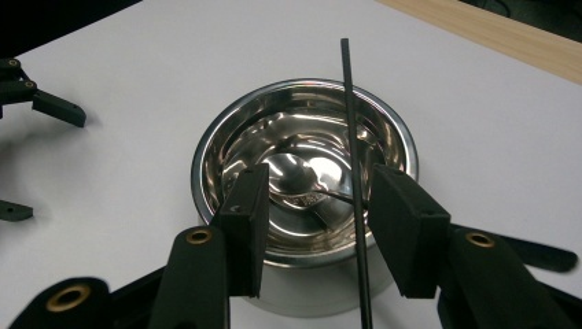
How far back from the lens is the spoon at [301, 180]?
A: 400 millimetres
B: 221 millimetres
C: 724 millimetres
B: 221 millimetres
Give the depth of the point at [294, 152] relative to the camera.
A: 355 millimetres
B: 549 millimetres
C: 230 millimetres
C: 230 millimetres
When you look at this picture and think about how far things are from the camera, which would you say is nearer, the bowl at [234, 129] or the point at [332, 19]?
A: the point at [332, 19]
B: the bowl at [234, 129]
B: the bowl at [234, 129]
